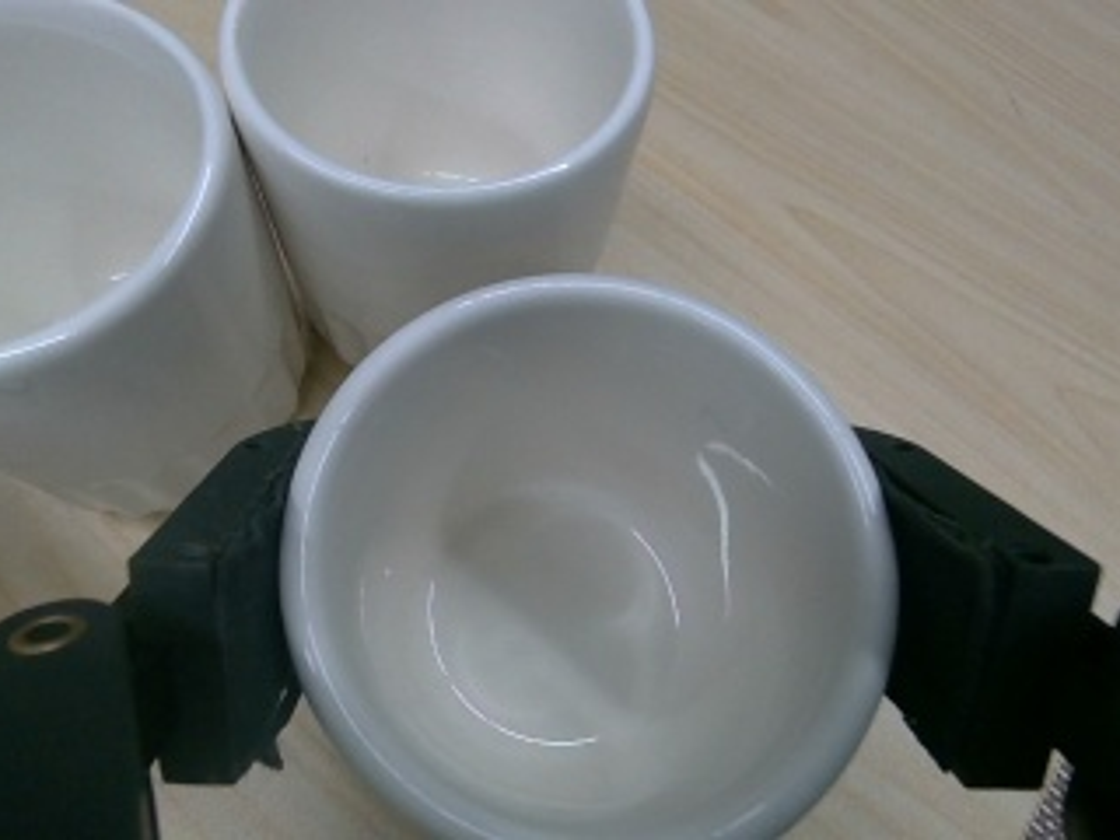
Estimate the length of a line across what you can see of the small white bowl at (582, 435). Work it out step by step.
Physical span ≈ 6.3 cm
Edge pixels: (281, 556), (894, 556)
Apparent span = 894 − 281 = 613 px
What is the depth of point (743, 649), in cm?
9.0
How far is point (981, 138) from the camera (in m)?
0.199
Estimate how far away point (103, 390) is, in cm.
9.7
